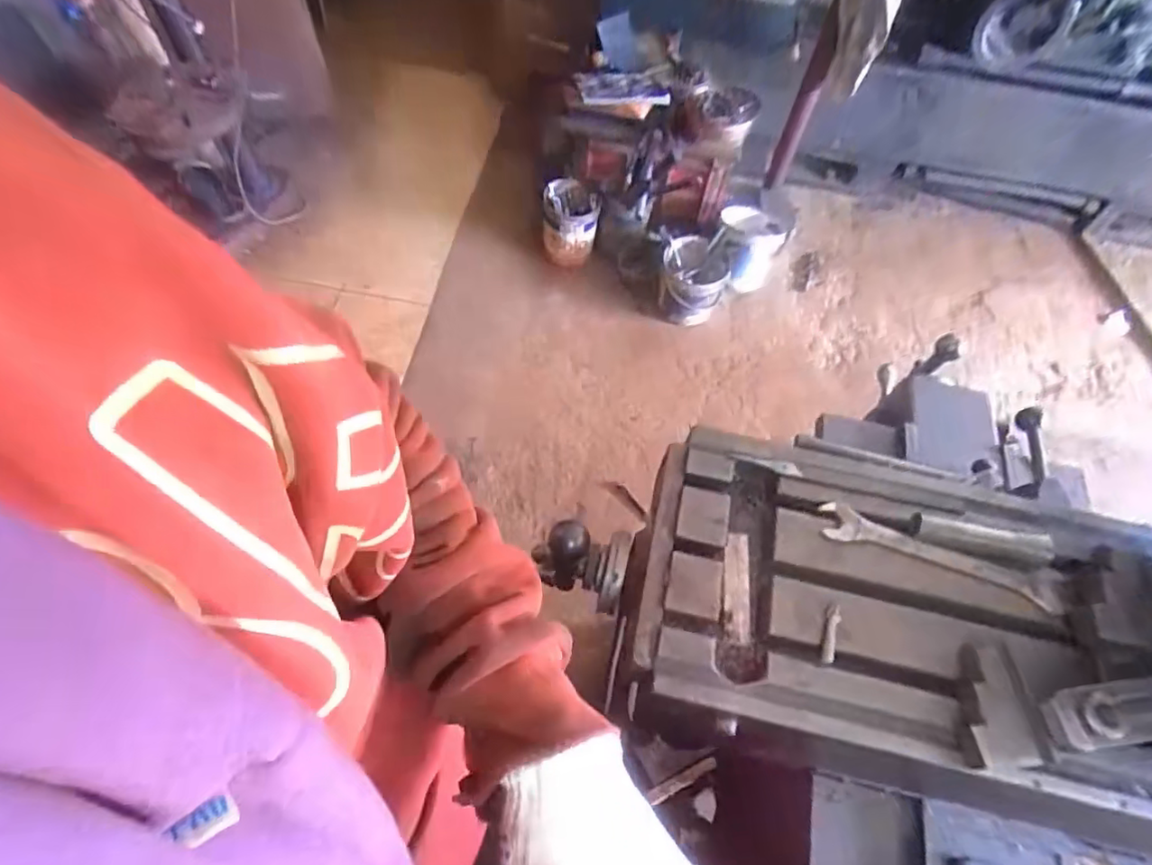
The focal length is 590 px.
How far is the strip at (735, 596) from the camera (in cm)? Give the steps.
Edges: (737, 533), (737, 646)
Actual span across the line of sight ≈ 10.1 cm
Span in the image = 646 - 533 = 113 px
Distance from the camera = focal length · actual span / span in the image = 590 · 10.1 / 113 = 52.7 cm
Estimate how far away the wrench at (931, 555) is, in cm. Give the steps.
Edges: (820, 513), (1057, 595)
Actual span across the line of sight ≈ 21.4 cm
Span in the image = √((1057 - 820)² + (595 - 513)²) = 251 px
Distance from the camera = focal length · actual span / span in the image = 590 · 21.4 / 251 = 50.3 cm
